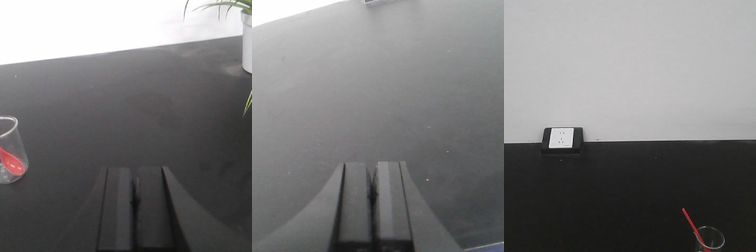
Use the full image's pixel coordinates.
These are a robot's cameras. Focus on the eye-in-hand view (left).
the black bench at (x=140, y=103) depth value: 53 cm
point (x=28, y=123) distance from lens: 49 cm
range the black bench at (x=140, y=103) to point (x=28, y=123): 21 cm
